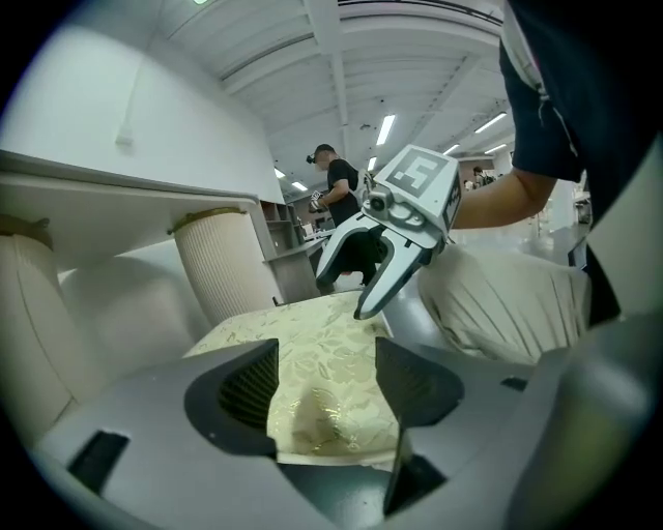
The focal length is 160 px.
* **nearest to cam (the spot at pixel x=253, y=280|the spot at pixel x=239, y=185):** The spot at pixel x=253, y=280
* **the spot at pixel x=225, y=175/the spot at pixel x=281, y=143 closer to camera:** The spot at pixel x=225, y=175
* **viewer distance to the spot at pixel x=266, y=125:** 7 ft
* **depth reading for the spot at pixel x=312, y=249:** 5 ft
